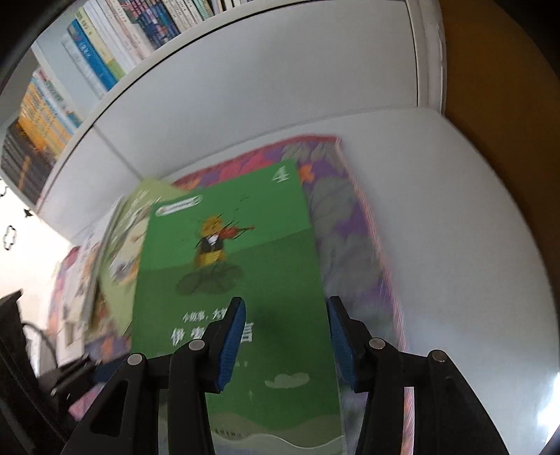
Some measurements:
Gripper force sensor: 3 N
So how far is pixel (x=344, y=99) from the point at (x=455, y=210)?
197 millimetres.

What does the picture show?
Black gripper fingers are in front of a green book with a cartoon figure on its cover, lying on a patterned cloth on a white surface, with more books around it.

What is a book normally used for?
Reading.

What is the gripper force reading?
3 N

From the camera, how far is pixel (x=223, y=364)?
74 millimetres.

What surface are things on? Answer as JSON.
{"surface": "white surface partly covered by a patterned cloth"}

